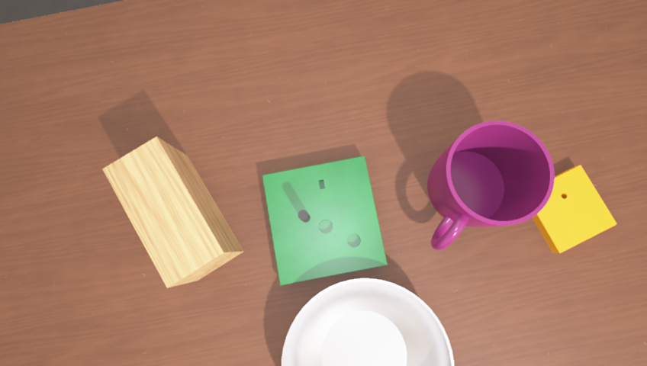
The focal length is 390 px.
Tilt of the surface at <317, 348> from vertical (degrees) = 64 deg
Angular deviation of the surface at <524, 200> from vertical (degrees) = 2 deg
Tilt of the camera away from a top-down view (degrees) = 9 deg
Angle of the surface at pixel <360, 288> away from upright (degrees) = 43 deg
